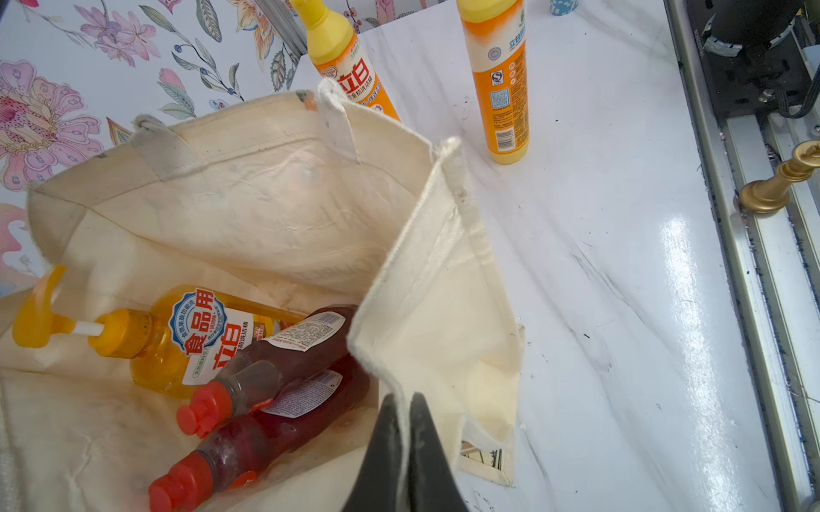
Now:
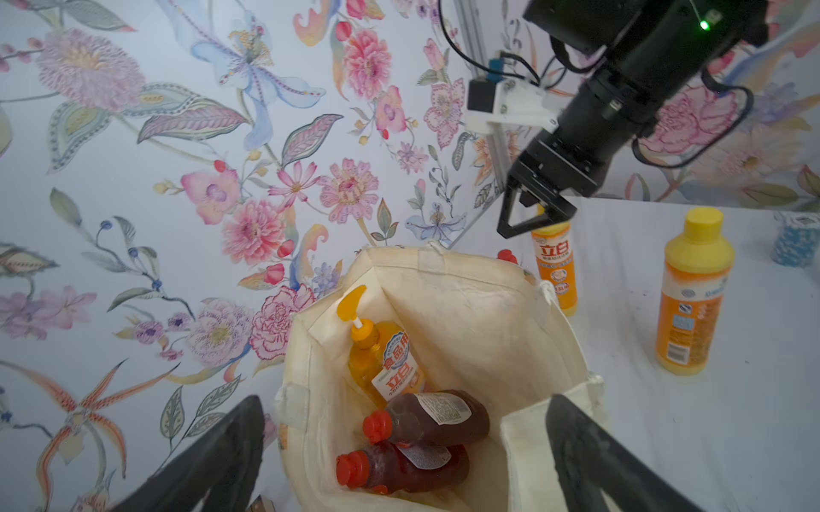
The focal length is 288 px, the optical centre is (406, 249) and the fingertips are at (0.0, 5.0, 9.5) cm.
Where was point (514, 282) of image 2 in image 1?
[299, 126]
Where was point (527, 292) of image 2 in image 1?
[319, 129]
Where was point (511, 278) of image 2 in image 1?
[291, 121]
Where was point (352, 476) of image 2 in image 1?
[179, 500]
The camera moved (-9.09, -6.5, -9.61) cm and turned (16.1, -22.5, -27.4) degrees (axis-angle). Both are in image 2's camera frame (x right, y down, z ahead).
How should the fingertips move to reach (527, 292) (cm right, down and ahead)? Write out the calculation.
Same point in image 1: (319, 129)
Lens distortion: small, but non-square pixels can throw off triangulation
Estimated depth ≈ 29.6 cm
Right of the camera ≈ 12.5 cm
Down from the camera ≈ 4.1 cm
Offset = (right, down, depth) - fingertips = (12.5, 4.1, 29.6) - (0.0, 5.0, 9.5) = (12.5, -0.9, 20.1) cm
Would the fingertips close on that exact spot? no
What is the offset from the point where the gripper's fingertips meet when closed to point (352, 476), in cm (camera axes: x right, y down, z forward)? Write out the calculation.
Same point in image 1: (179, 500)
Lens distortion: small
Without the rotation = (179, 500) rotated by (-16.1, 22.5, 27.4) degrees = (198, 459)
Shift in x = 198 - 352 = -154 px
Pixels from centre = 198 - 406 = -208 px
Depth = (focal length × move right - pixels from centre × move ahead) / shift = (288 × (-9.09) - (-208) × (-9.61)) / (-154) = (-2617.92 - 1998.88) / (-154) = -4616.8 / (-154) = 30.0 cm
Right of the camera ≈ -5.6 cm
Down from the camera ≈ 22.2 cm
Offset = (right, down, depth) - fingertips = (-5.6, 22.2, 30.0) - (0.0, 5.0, 9.5) = (-5.6, 17.2, 20.5) cm
Would the fingertips close on that exact spot? no
